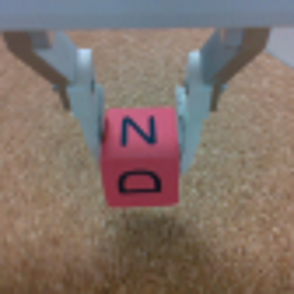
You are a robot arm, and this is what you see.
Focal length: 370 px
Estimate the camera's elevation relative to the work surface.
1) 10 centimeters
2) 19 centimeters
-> 2) 19 centimeters
